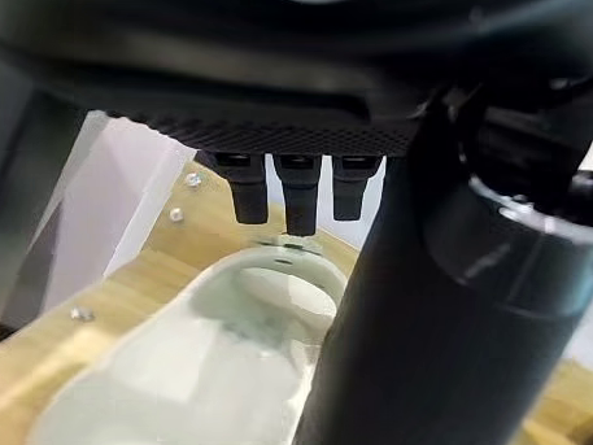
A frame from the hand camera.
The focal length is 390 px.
(1) From where this photo was taken, how far away is the spot at pixel (396, 396) (inches)?
Solution: 2.5 inches
(2) Which is at less depth: the spot at pixel (513, 328) or the spot at pixel (251, 437)?
Solution: The spot at pixel (513, 328)
(3) In this picture, how far from the camera is the spot at pixel (349, 422) (inches)?
Solution: 2.8 inches
(4) In this picture, how far from the camera is the spot at pixel (575, 116) (inches)?
Solution: 2.0 inches
(5) Answer this for the image: the spot at pixel (338, 152) closer to the camera than the spot at pixel (145, 117)? (Y/N)
Solution: N
